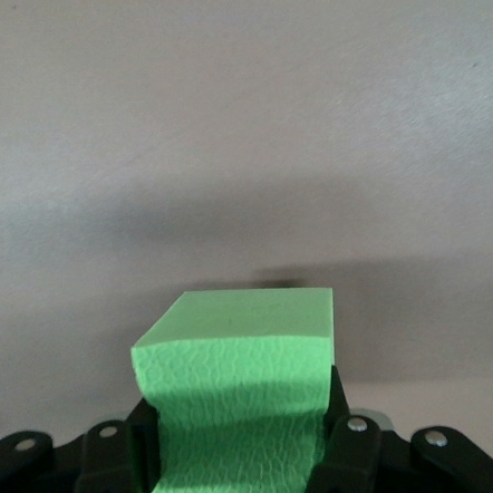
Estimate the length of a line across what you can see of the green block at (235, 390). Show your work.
Physical size: about 5.4 cm
Edge pixels: (142, 390), (328, 390)
Size in pixels = 328 - 142 = 186 px
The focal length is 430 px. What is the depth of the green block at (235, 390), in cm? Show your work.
Distance = focal length * physical size / size in pixels = 430 * 5.4 / 186 = 12.5 cm
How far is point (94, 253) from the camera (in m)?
0.22
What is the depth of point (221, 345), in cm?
12.5
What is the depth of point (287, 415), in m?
0.12
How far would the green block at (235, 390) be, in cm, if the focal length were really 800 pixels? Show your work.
Distance = focal length * physical size / size in pixels = 800 * 5.4 / 186 = 23.2 cm
